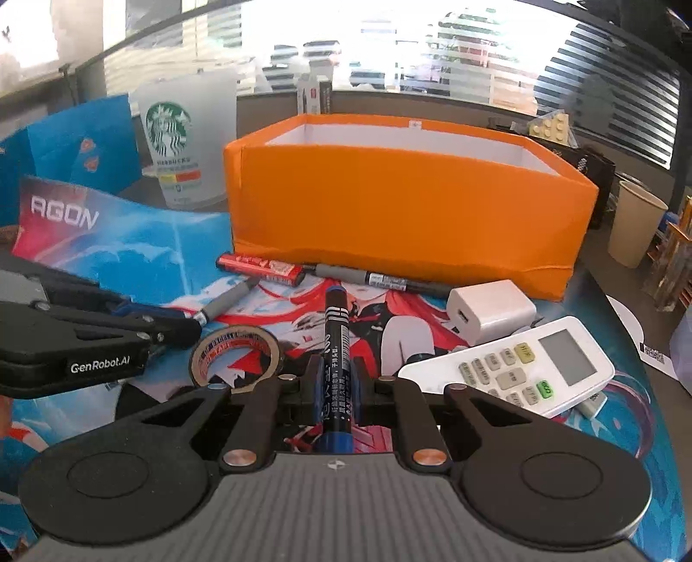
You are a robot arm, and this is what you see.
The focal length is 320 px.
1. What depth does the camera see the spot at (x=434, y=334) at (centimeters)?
Approx. 21.0 cm.
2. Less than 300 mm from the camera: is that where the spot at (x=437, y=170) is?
Yes.
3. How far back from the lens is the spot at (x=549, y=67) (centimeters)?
Approx. 33.6 cm.
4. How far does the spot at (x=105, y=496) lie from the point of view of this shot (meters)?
Approx. 0.037 m.
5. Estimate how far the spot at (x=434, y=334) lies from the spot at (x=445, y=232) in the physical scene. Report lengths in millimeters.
Approx. 72 mm.
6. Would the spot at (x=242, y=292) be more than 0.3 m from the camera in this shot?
No.
